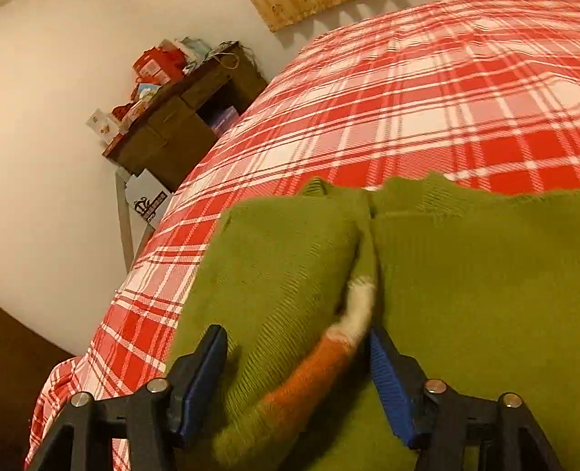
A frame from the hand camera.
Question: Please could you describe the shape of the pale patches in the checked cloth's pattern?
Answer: Roughly rectangular

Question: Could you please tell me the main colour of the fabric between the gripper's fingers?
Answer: Olive green

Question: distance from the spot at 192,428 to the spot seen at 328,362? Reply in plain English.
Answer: That's roughly 0.06 m.

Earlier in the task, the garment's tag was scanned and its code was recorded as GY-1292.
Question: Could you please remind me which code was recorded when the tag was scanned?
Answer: GY-1292

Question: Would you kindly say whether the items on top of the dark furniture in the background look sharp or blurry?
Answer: Slightly blurry

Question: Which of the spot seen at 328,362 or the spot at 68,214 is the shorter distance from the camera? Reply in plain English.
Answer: It looks like the spot seen at 328,362 is nearer.

